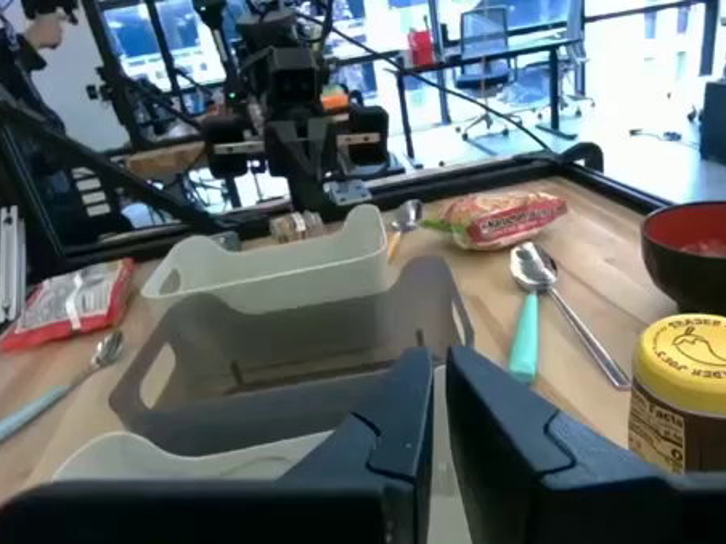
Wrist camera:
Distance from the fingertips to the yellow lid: 12.6 cm.
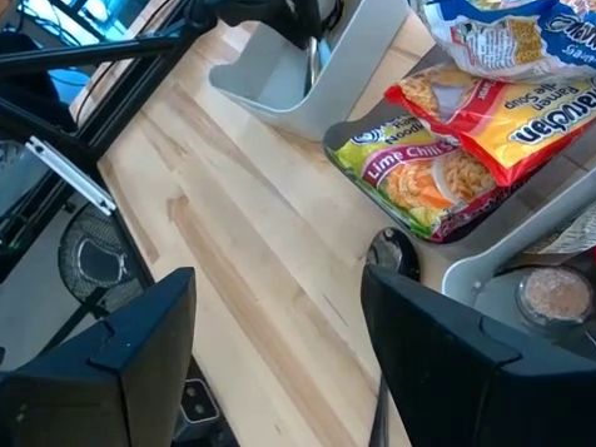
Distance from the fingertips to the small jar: 20.9 cm.
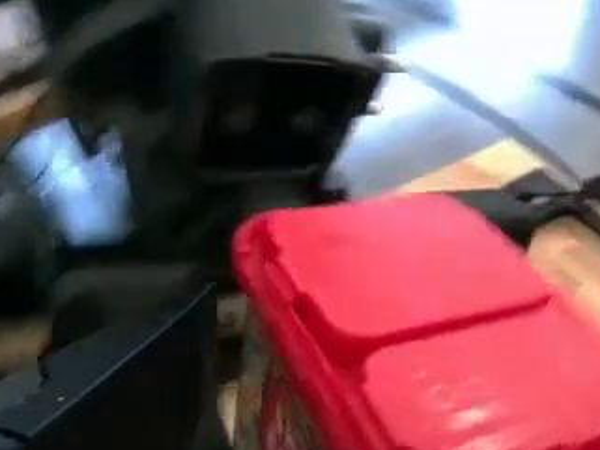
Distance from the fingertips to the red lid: 3.8 cm.
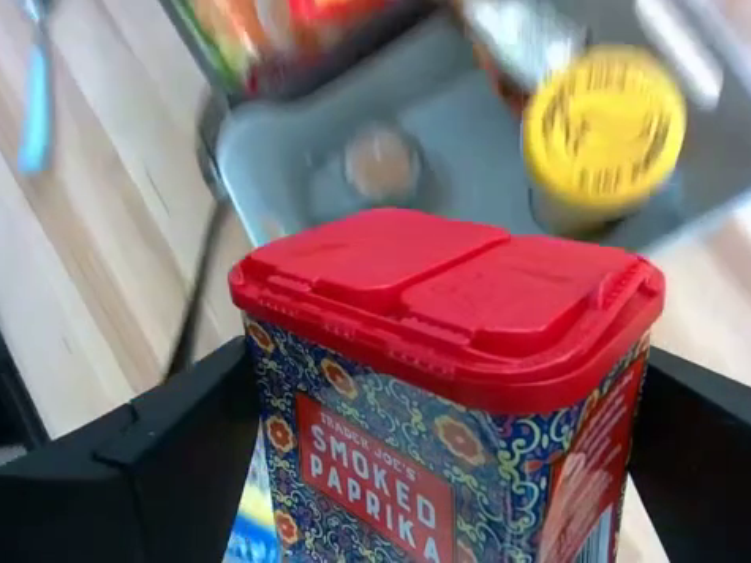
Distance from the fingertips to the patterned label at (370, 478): 3.4 cm.
